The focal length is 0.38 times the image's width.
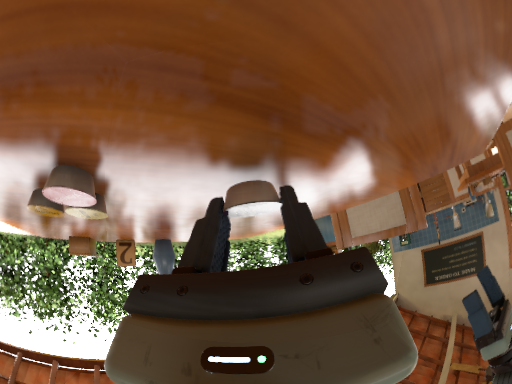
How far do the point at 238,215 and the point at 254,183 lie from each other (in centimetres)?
3.5

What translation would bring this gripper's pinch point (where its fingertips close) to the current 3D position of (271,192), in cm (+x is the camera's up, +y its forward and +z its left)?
(1.1, -2.3, -1.2)

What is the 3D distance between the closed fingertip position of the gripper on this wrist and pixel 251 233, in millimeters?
502

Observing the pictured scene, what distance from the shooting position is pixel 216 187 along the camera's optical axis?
16.6cm

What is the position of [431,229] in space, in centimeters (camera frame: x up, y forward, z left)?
(-72.2, 256.7, -337.7)

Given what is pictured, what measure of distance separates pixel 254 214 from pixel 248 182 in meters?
0.037

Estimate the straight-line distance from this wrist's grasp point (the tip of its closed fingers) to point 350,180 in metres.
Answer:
0.125

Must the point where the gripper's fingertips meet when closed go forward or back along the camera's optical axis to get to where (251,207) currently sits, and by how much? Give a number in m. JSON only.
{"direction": "back", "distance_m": 0.022}

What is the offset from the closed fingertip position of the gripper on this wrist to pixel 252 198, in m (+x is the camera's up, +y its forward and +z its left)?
(0.008, -0.031, 0.001)

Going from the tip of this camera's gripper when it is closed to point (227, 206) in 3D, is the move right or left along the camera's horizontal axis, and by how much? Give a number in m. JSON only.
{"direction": "left", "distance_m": 0.018}

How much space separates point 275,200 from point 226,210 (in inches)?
1.33

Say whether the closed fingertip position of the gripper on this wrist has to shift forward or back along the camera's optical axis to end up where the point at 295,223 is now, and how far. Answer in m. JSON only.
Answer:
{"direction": "back", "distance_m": 0.052}

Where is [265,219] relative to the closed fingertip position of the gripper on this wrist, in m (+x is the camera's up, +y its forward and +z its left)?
(-0.043, 0.228, -0.021)

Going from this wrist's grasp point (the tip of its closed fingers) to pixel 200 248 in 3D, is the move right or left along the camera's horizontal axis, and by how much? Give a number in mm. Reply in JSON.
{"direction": "left", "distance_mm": 27}

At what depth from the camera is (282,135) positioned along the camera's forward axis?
0.102 metres

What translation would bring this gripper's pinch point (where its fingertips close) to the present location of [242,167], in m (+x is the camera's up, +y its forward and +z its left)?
(0.029, -0.018, 0.008)

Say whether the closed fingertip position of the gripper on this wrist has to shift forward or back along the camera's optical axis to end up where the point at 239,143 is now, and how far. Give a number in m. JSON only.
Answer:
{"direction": "back", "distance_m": 0.049}

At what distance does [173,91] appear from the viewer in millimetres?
60

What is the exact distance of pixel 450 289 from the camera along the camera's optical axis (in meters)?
1.964

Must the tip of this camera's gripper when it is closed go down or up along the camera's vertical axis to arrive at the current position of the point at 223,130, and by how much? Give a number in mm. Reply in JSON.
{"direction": "up", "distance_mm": 42}
